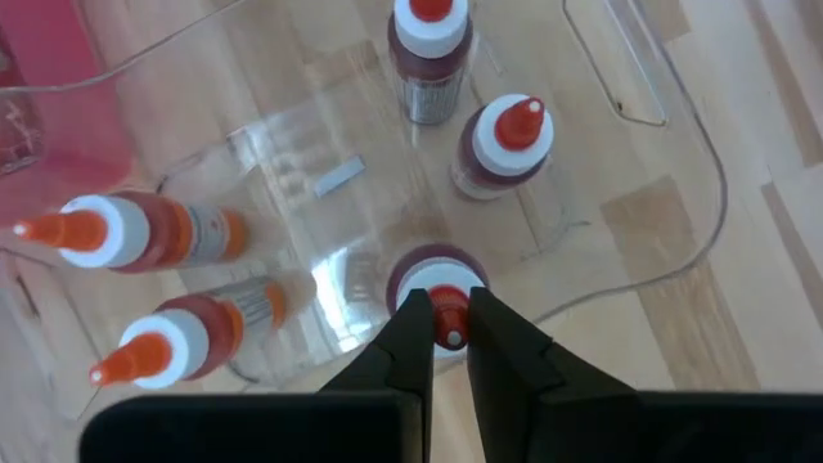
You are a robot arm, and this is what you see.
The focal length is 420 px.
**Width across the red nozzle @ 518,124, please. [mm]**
17 mm

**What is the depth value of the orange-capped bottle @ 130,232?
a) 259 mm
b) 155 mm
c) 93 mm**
b

